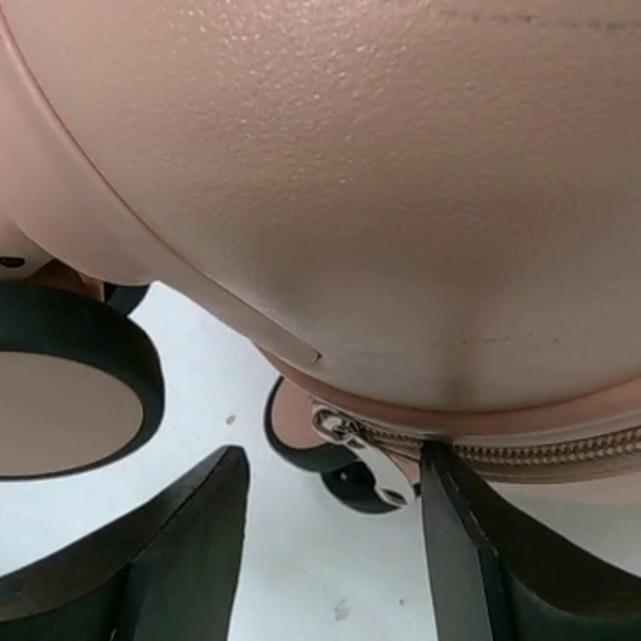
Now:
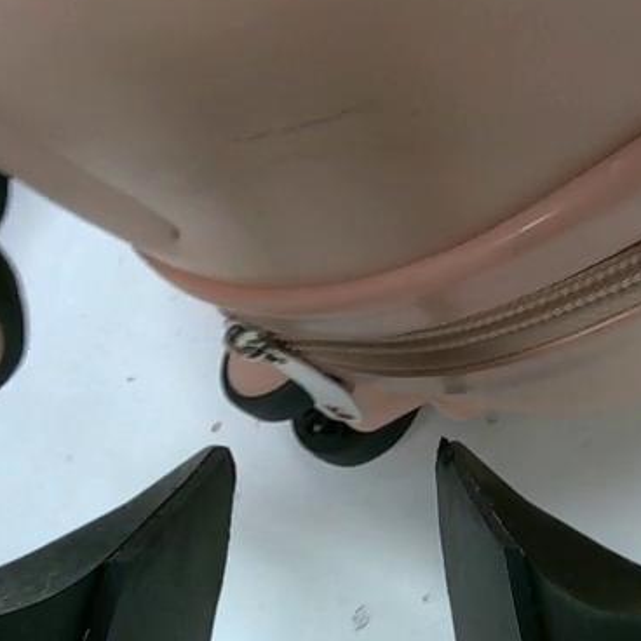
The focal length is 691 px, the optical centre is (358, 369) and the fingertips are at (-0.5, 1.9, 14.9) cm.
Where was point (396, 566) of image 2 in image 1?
[379, 574]
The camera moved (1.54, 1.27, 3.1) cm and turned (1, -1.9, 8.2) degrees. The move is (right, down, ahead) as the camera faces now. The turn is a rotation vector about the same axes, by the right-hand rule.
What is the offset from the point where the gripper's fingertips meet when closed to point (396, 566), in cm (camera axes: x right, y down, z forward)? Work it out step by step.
In image 1: (379, 574)
Lens distortion: small
Corrected for the turn = (379, 574) rotated by (-1, 1.9, -8.2) degrees = (432, 581)
Parallax in x = 432 - 396 = 36 px
Pixels from centre = 432 - 358 = 74 px
Depth = (focal length * move right - pixels from centre * move ahead) / parallax = (691 * 1.54 - 74 * 3.1) / 36 = (1064.14 - 229.4) / 36 = 834.74 / 36 = 23.2 cm
Right of the camera = (x - centre x) * depth / focal length = (396 - 358) * 23.2 / 691 = 1.3 cm
Down from the camera = (y - centre y) * depth / focal length = (566 - 369) * 23.2 / 691 = 6.6 cm
From the fingertips = (right, down, depth) - fingertips = (1.3, 6.6, 23.2) - (-0.5, 1.9, 14.9) = (1.8, 4.7, 8.3) cm
Between the fingers? no
